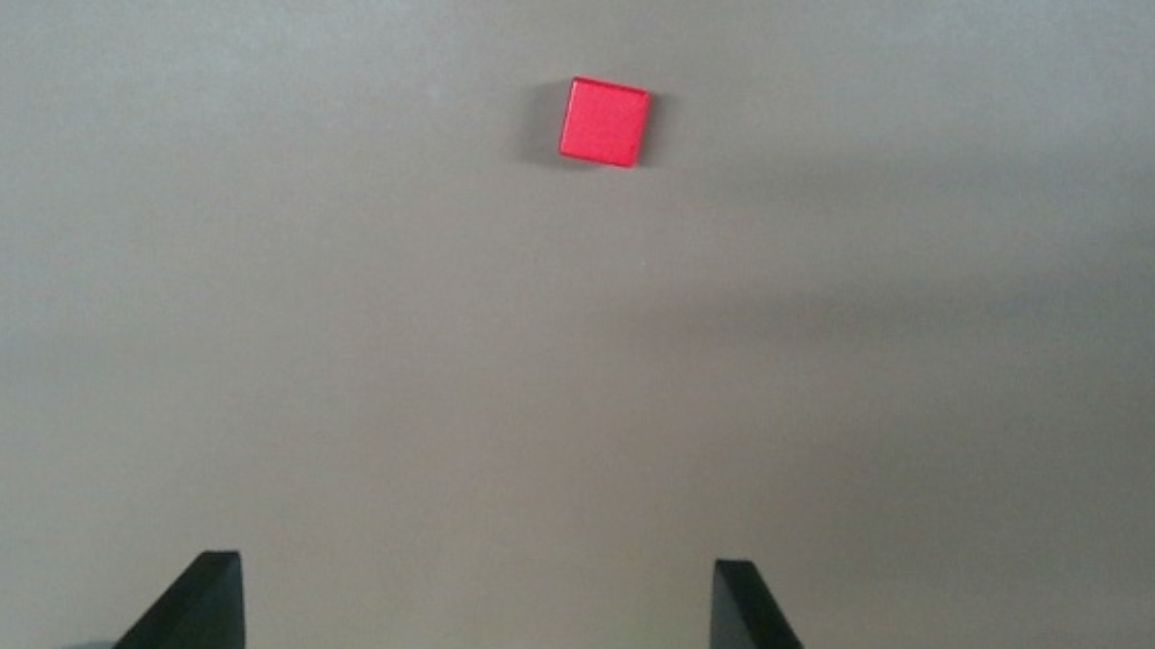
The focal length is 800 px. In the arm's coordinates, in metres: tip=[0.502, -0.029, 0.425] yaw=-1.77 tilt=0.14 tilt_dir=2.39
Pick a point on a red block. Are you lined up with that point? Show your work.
Red block: at (607, 113)
Where the gripper would land: (556, 269)
Error right in the image: about 0.036 m
Error up in the image: about 0.110 m
Image right, in the arm's axes = (cos(yaw), sin(yaw)) = (cos(-1.77), sin(-1.77)) = (-0.198, -0.980)
Image up, in the arm's axes = (-sin(yaw), cos(yaw)) = (0.980, -0.198)
Move = error right * image right + error up * image up = 0.036 * (-0.198, -0.980) + 0.110 * (0.980, -0.198) = (0.101, -0.057) m
New position = tip + move = (0.502, -0.029) + (0.101, -0.057) = (0.603, -0.086) m
Length of the move = sqrt(0.101^2 + (-0.057)^2) = 0.116 m
Lined up (within 0.02 m)? 0.116 >= 0.02, so no
